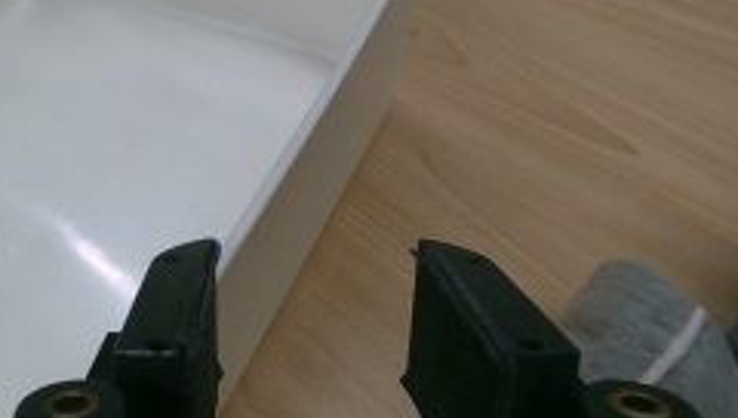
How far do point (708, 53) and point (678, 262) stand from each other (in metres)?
0.104

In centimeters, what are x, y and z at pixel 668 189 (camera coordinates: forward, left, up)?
(24.8, -10.1, 0.6)

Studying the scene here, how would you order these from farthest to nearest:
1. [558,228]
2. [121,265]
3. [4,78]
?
[4,78]
[558,228]
[121,265]

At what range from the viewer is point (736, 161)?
0.258 m

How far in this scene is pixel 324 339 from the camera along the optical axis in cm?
20.5

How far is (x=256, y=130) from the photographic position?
9.95 inches

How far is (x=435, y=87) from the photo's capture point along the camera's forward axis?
27.2 cm

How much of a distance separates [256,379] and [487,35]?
17.5 centimetres

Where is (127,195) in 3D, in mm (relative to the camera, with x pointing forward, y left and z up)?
(231, 87, 5)

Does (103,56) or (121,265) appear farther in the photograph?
(103,56)

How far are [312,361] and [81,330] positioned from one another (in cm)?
7.4

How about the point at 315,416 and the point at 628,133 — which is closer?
the point at 315,416

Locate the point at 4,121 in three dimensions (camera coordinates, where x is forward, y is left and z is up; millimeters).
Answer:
(247, 144, 35)

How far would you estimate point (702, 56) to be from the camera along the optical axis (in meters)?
0.289

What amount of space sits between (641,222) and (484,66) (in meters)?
0.086

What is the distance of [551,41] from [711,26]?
6.5 centimetres

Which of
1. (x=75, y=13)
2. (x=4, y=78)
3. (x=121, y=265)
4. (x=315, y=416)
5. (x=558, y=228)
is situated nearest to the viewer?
(x=315, y=416)

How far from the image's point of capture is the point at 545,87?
0.903 feet

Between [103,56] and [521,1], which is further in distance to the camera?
[521,1]

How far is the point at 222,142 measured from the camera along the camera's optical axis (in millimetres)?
248

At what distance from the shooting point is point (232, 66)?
0.272 meters

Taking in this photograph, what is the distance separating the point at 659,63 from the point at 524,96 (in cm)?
5.7

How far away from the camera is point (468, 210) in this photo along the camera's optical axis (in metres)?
0.238
